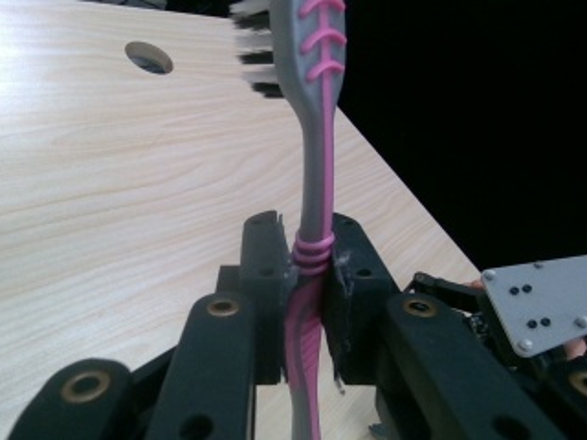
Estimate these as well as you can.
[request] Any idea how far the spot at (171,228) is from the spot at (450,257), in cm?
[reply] Best guess: 35.4cm.
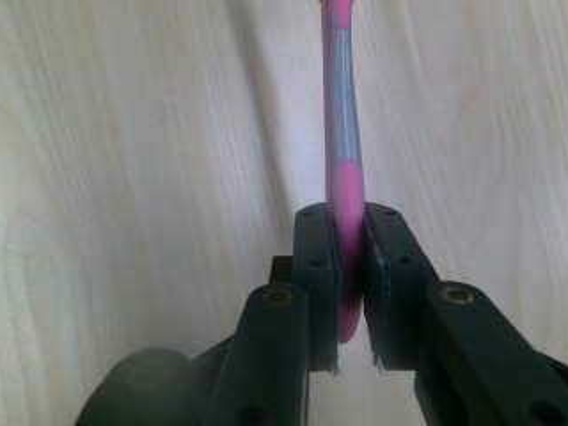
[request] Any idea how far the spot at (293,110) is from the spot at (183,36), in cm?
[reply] Best guess: 5.0cm.
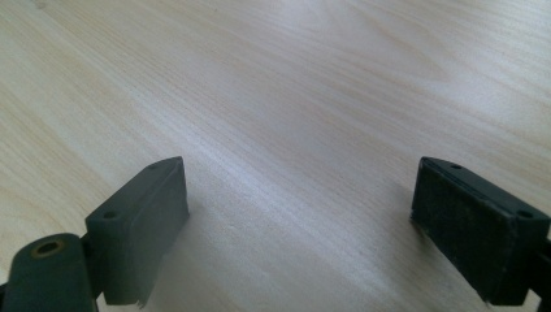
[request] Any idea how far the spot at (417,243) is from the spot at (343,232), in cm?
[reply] Best guess: 2.6cm.
